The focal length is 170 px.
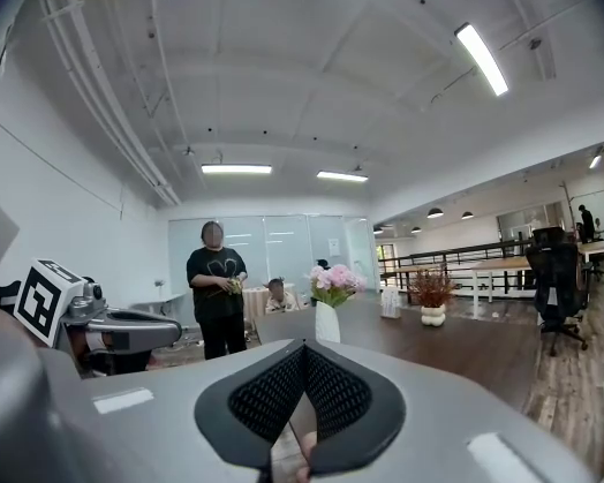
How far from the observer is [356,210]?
4916 mm

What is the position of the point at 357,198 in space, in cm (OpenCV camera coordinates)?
(166.5, -128.7, 500.8)

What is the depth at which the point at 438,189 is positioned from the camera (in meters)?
3.019

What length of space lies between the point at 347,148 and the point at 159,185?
12.798ft

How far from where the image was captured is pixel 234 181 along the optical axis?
391.7 centimetres

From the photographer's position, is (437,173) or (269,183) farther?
(269,183)

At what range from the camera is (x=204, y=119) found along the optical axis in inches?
96.58

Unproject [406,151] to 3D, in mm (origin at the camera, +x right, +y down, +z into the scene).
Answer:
(2559, -2260, 3683)

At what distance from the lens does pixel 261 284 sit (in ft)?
12.112

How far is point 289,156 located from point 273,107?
4.088 feet

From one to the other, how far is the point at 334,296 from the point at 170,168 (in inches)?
172.49

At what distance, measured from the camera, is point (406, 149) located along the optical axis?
3671 mm

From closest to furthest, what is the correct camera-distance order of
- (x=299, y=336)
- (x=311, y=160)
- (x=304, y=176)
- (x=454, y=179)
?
(x=299, y=336) → (x=454, y=179) → (x=311, y=160) → (x=304, y=176)

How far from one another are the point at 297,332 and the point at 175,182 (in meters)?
4.317

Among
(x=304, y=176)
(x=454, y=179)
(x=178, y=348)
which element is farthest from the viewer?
(x=304, y=176)

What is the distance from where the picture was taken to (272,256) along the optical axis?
3.898 meters

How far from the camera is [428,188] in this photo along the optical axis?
325.3cm

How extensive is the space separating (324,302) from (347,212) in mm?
4593

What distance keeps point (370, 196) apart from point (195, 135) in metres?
4.748

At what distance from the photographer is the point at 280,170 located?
4.170 m

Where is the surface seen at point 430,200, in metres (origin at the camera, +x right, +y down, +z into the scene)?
(2.777, -0.934, 3.227)

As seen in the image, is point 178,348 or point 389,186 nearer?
point 178,348
